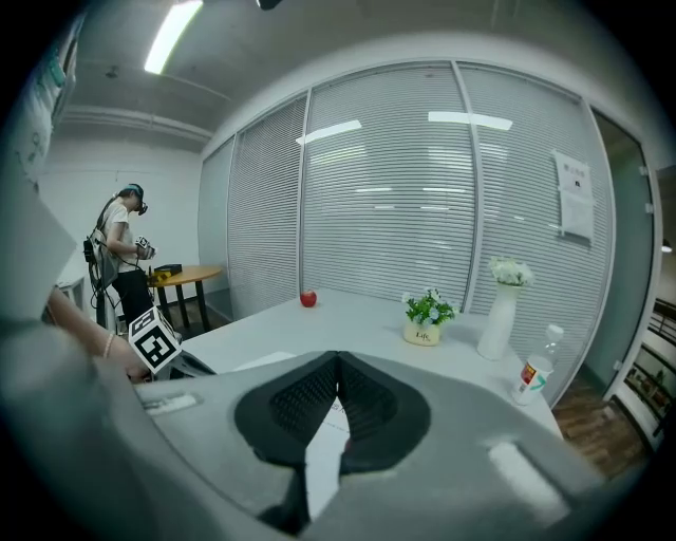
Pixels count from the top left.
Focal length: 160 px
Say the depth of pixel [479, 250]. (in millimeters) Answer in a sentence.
Relative to the camera, pixel [479, 250] sits at a depth of 650 millimeters.
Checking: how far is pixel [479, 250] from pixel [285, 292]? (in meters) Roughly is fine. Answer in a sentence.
The Euclidean distance from pixel [479, 250] to pixel [285, 292] measures 1.35 meters.
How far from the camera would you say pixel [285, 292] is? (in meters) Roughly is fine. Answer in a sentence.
From where the picture was taken, pixel [285, 292] is about 1.29 meters away.
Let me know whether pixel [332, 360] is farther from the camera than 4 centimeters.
yes
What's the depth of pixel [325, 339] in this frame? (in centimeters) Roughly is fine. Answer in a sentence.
From the lens, pixel [325, 339] is about 50 centimeters away.
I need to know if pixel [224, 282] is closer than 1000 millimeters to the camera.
no
